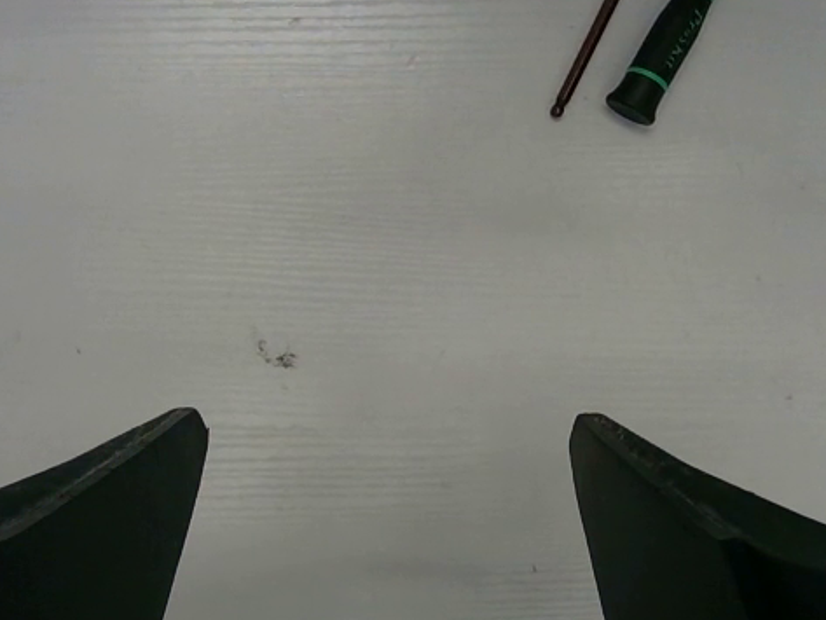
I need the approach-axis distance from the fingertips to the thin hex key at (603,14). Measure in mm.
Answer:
172
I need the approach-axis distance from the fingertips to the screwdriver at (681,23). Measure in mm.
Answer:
160
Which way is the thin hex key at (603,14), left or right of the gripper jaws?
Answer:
right
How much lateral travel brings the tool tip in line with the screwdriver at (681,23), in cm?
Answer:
10.0 to the right
